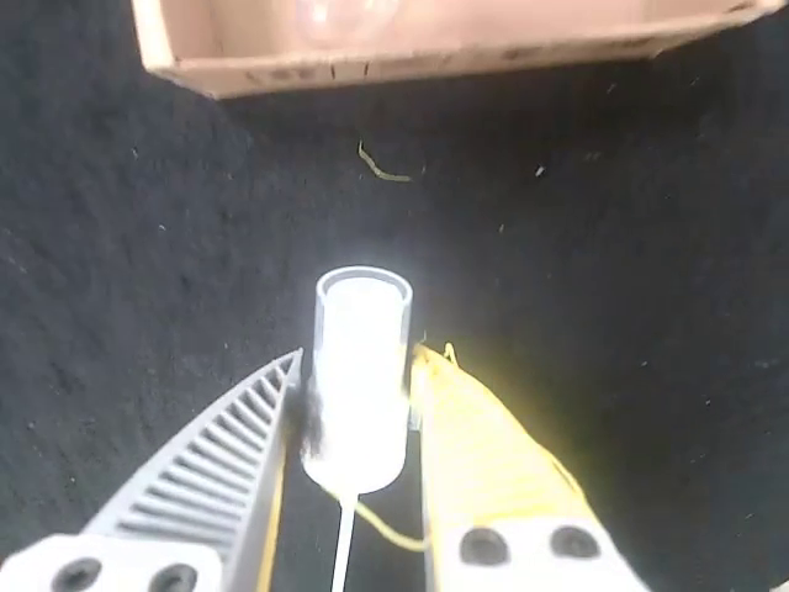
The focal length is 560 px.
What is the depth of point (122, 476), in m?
0.220
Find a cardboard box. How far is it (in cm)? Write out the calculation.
Pixel: (407, 56)
Edge pixels: (139, 49), (665, 49)
Size in pixels = 665 - 139 = 526 px
Actual size ≈ 16.4 cm
Depth = focal length × actual size / size in pixels = 560 × 16.4 / 526 = 17.5 cm
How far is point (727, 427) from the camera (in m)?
0.223
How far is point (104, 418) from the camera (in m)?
0.216
